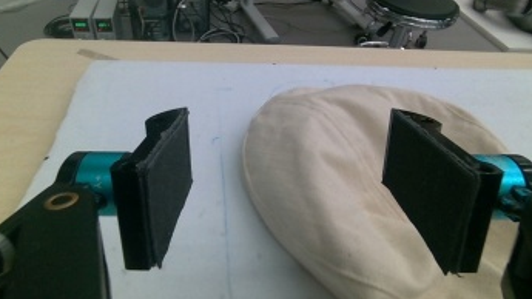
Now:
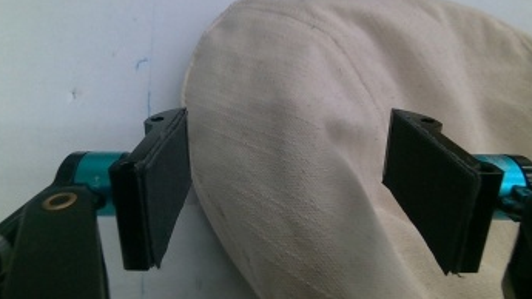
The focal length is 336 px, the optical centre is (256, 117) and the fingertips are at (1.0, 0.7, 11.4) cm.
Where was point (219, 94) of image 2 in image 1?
[264, 147]
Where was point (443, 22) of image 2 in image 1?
[392, 100]
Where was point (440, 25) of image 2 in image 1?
[389, 102]
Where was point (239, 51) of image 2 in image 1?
[273, 124]
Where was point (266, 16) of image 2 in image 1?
[285, 105]
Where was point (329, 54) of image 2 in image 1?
[321, 121]
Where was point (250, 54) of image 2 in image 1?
[279, 125]
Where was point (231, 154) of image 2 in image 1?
[273, 174]
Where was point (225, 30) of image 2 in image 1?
[264, 115]
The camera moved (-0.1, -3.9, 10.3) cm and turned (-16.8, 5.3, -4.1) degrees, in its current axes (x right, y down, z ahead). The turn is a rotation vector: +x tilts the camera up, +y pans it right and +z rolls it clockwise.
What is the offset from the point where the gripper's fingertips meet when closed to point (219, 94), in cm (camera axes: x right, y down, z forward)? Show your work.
Match in image 1: (264, 147)
Lens distortion: small
Without the rotation = (264, 147) rotated by (16.8, -5.3, 4.1) degrees = (234, 47)
Shift in y = 47 - 94 = -47 px
Pixels from centre = 47 - 117 = -70 px
Depth = (focal length * move down - pixels from centre * move ahead) / shift = (336 * (-3.9) - (-70) * 10.3) / (-47) = (-1310.4 - (-721)) / (-47) = -589.4 / (-47) = 12.5 cm
Right of the camera = (x - centre x) * depth / focal length = (219 - 256) * 12.5 / 336 = -1.4 cm
Down from the camera = (y - centre y) * depth / focal length = (94 - 117) * 12.5 / 336 = -0.9 cm
Offset = (right, down, depth) - fingertips = (-1.4, -0.9, 12.5) - (1.0, 0.7, 11.4) = (-2.4, -1.6, 1.1) cm
Between the fingers? no
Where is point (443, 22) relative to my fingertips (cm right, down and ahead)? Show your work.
Match in image 1: (392, 100)
Lens distortion: small
Without the rotation = (392, 100) rotated by (16.8, -5.3, 4.1) degrees = (368, 8)
Shift in x = 368 - 443 = -75 px
Pixels from centre = 368 - 256 = 112 px
Depth = (focal length * move right - pixels from centre * move ahead) / shift = (336 * (-0.1) - 112 * 10.3) / (-75) = (-33.6 - 1153.6) / (-75) = -1187.2 / (-75) = 15.8 cm
Right of the camera = (x - centre x) * depth / focal length = (443 - 256) * 15.8 / 336 = 8.8 cm
Down from the camera = (y - centre y) * depth / focal length = (22 - 117) * 15.8 / 336 = -4.5 cm
Offset = (right, down, depth) - fingertips = (8.8, -4.5, 15.8) - (1.0, 0.7, 11.4) = (7.8, -5.2, 4.4) cm
Between the fingers? no
